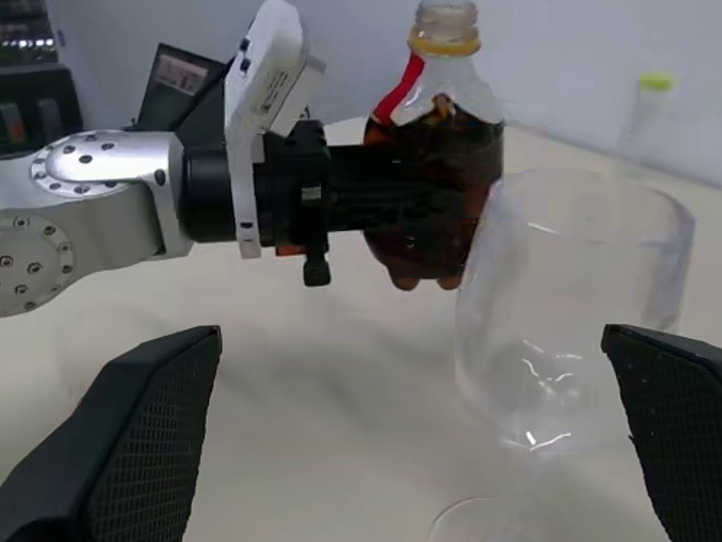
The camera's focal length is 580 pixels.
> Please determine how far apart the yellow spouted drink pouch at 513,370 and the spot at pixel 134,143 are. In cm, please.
I can't find the yellow spouted drink pouch in this picture.
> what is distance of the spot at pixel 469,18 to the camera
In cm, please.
The spot at pixel 469,18 sits about 25.0 cm away.
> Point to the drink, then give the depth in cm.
439,173, 27.2 cm
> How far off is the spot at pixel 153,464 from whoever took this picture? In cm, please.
That's 7.0 cm.
